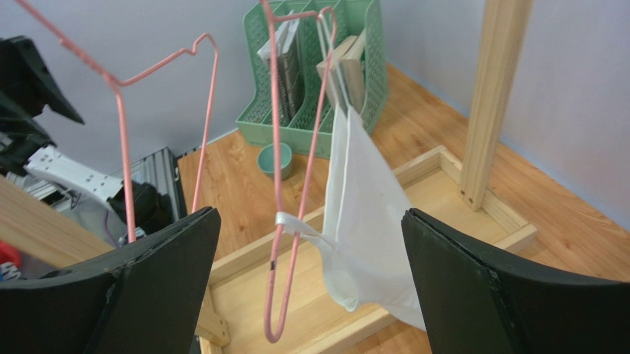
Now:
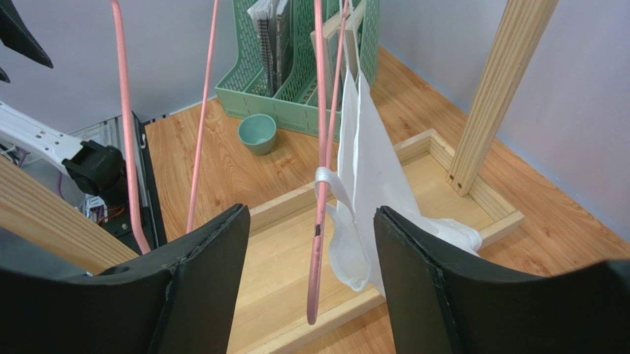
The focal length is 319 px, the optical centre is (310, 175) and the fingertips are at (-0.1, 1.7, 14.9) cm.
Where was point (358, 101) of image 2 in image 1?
[348, 127]
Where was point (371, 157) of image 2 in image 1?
[370, 179]
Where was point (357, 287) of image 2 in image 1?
[351, 307]
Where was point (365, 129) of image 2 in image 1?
[358, 153]
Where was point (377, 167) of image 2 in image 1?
[378, 189]
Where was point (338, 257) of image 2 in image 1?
[333, 279]
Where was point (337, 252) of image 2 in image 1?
[331, 275]
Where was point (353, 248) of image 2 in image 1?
[343, 271]
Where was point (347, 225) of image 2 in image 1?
[332, 251]
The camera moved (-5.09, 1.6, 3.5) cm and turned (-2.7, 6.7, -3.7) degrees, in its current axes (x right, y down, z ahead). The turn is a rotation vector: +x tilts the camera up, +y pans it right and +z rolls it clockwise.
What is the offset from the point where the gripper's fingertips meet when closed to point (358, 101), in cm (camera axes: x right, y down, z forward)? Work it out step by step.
In image 1: (348, 127)
Lens distortion: small
With the camera's turn undone = (348, 127) rotated by (2.7, -6.7, 3.7) degrees = (314, 113)
Shift in x = 314 - 358 = -44 px
Pixels from centre = 314 - 310 = 4 px
Depth = (focal length * move right - pixels from centre * move ahead) / shift = (319 * (-5.09) - 4 * 3.5) / (-44) = (-1623.71 - 14) / (-44) = -1637.71 / (-44) = 37.2 cm
Right of the camera = (x - centre x) * depth / focal length = (358 - 310) * 37.2 / 319 = 5.6 cm
Down from the camera = (y - centre y) * depth / focal length = (101 - 175) * 37.2 / 319 = -8.6 cm
Offset = (right, down, depth) - fingertips = (5.6, -8.6, 37.2) - (-0.1, 1.7, 14.9) = (5.7, -10.3, 22.3) cm
Would the fingertips close on that exact spot? no
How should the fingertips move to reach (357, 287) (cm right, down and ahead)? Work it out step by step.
In image 1: (351, 307)
Lens distortion: small
With the camera's turn undone = (351, 307) rotated by (2.7, -6.7, 3.7) degrees = (305, 290)
Shift in x = 305 - 357 = -52 px
Pixels from centre = 305 - 310 = -5 px
Depth = (focal length * move right - pixels from centre * move ahead) / shift = (319 * (-5.09) - (-5) * 3.5) / (-52) = (-1623.71 - (-17.5)) / (-52) = -1606.21 / (-52) = 30.9 cm
Right of the camera = (x - centre x) * depth / focal length = (357 - 310) * 30.9 / 319 = 4.6 cm
Down from the camera = (y - centre y) * depth / focal length = (287 - 175) * 30.9 / 319 = 10.8 cm
Offset = (right, down, depth) - fingertips = (4.6, 10.8, 30.9) - (-0.1, 1.7, 14.9) = (4.7, 9.1, 16.0) cm
Would the fingertips close on that exact spot? no
